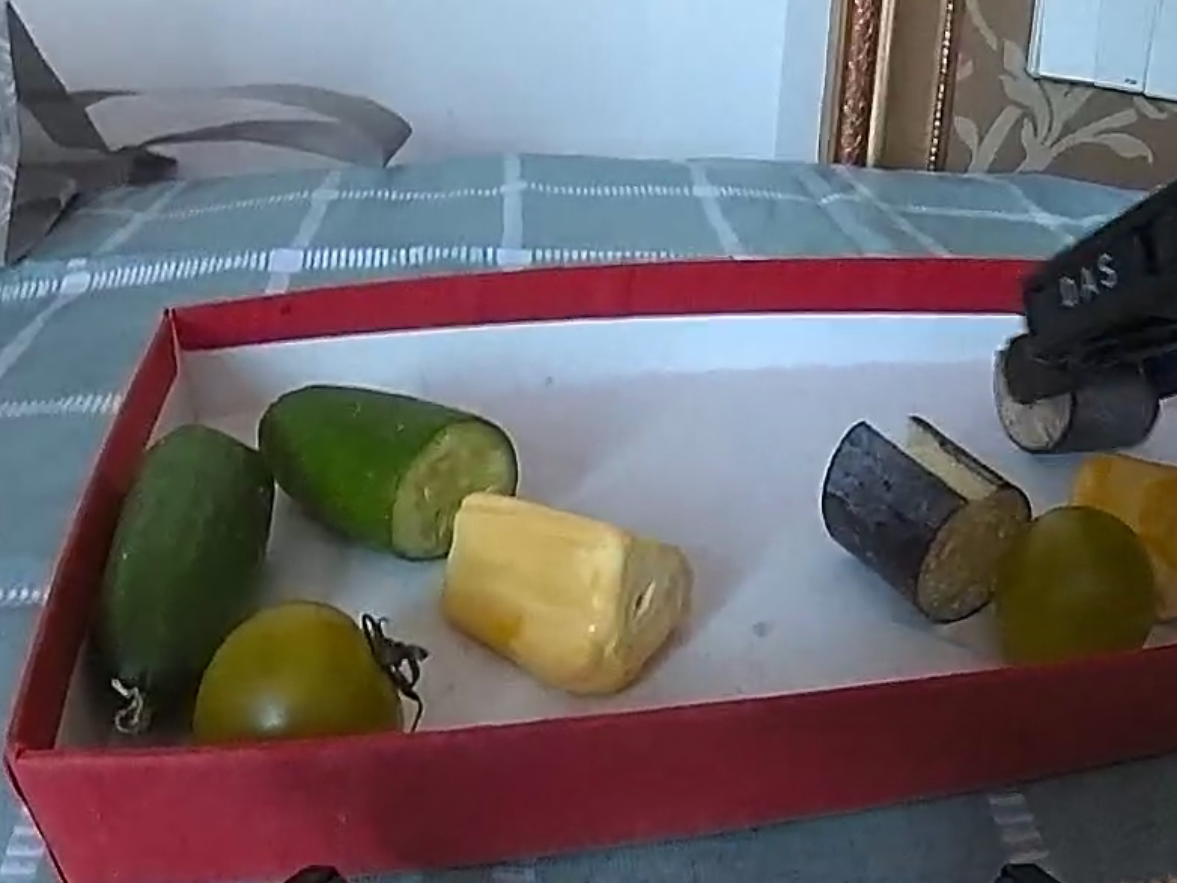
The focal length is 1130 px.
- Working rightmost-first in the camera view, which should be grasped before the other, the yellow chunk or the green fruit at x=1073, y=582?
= the green fruit
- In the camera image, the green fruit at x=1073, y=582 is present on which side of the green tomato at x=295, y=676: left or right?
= right
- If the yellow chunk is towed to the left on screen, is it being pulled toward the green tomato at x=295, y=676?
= yes
